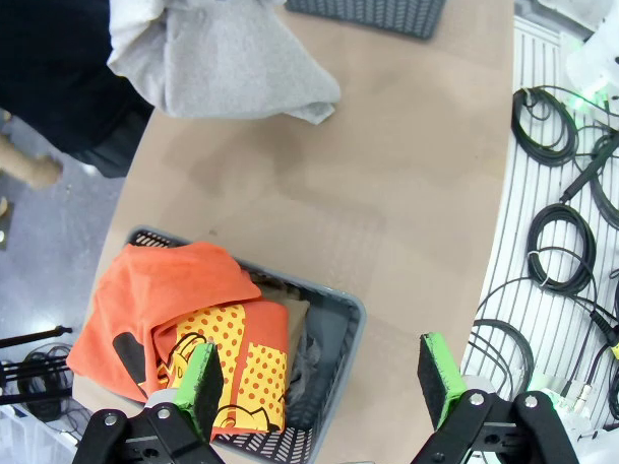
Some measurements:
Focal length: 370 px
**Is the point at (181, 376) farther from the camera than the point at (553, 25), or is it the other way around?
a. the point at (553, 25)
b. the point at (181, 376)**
a.

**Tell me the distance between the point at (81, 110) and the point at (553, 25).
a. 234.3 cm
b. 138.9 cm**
a.

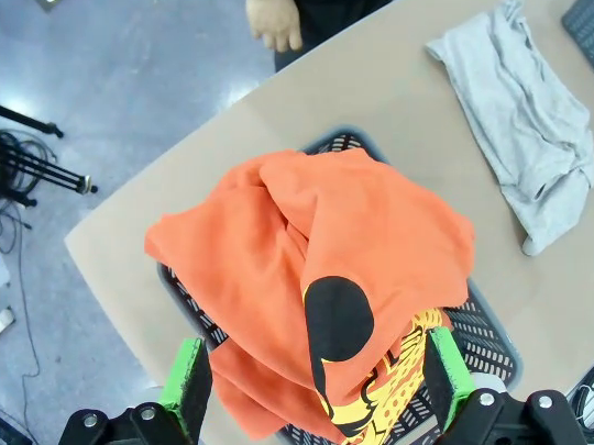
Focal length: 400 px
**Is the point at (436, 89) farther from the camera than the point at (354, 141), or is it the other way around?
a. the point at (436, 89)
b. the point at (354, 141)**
a.

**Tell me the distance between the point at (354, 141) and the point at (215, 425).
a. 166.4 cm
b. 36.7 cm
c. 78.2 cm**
b.

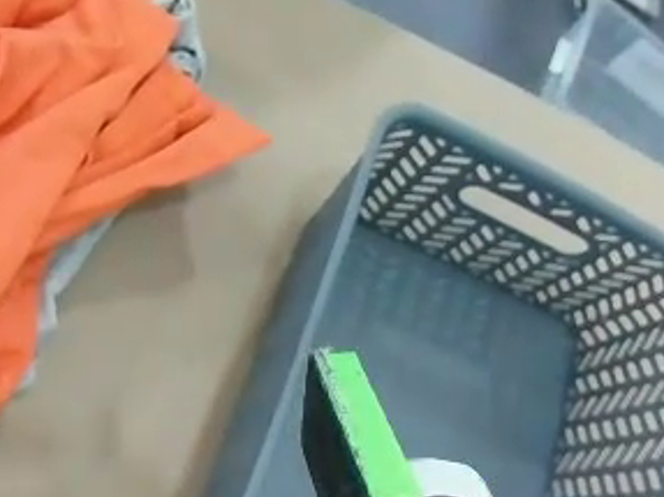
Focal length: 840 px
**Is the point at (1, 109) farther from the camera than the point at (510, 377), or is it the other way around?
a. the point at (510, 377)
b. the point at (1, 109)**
a.

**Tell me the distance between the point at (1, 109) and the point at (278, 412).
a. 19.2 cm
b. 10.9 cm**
a.

